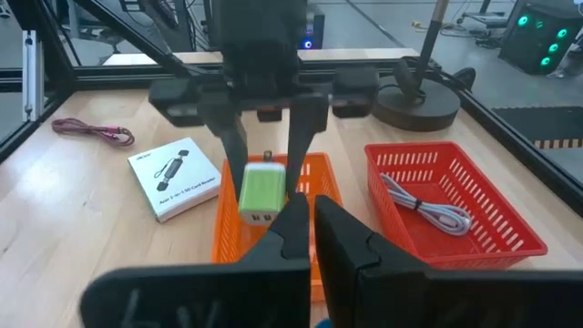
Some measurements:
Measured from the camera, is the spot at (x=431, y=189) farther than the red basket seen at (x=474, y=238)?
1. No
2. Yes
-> 2.
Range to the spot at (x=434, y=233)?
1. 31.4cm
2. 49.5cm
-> 1.
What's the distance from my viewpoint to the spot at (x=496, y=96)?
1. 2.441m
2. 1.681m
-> 1.
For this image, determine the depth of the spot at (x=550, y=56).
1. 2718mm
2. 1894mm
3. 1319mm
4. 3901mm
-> 1.
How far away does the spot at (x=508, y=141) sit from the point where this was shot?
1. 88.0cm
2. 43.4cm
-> 2.
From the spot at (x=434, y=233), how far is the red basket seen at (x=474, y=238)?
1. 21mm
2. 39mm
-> 2.
